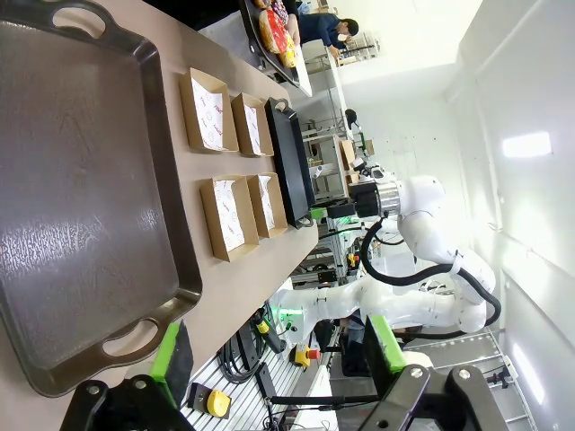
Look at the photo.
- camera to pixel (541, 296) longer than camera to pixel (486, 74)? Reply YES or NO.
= NO
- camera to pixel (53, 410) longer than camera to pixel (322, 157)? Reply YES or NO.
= NO
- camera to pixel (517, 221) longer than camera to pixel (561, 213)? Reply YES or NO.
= YES
